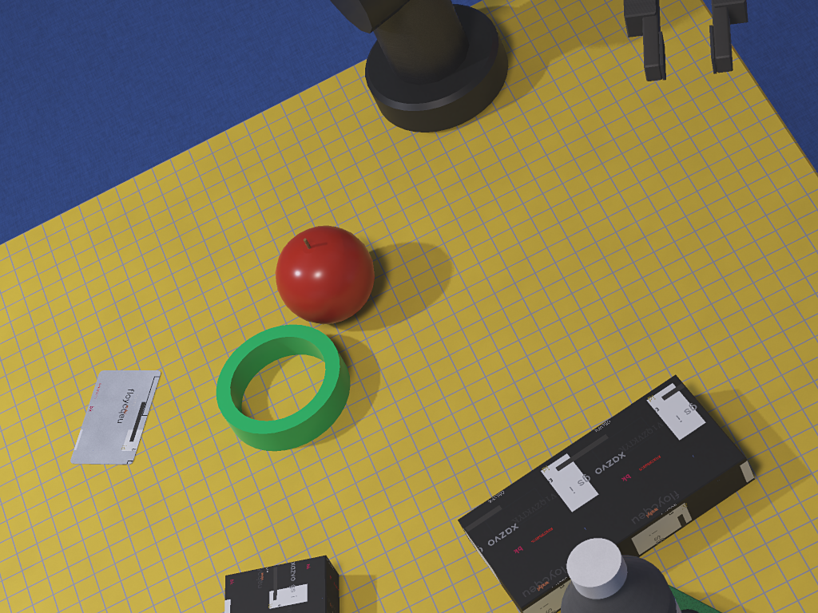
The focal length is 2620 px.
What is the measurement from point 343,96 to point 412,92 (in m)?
0.09

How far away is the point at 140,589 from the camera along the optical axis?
1.92 meters

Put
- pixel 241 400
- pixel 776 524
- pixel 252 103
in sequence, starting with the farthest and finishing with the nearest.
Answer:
pixel 252 103, pixel 241 400, pixel 776 524

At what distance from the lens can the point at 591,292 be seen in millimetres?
1945

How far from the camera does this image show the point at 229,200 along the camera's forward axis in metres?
2.12

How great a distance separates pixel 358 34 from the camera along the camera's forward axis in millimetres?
3553

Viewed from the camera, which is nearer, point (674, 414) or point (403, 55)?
point (674, 414)

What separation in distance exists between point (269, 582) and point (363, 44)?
178.0cm

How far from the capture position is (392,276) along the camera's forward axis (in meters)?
2.02

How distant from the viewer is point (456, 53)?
2067 mm

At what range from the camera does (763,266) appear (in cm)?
190.9

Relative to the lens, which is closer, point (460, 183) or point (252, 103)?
point (460, 183)

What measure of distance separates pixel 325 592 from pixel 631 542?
0.22 metres

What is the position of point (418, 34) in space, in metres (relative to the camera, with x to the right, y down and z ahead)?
(0.008, -0.211, 2.032)

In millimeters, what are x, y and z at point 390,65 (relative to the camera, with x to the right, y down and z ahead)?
(-15, -192, 2086)

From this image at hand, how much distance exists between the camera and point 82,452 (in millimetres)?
2009

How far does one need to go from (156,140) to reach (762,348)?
1.81 metres
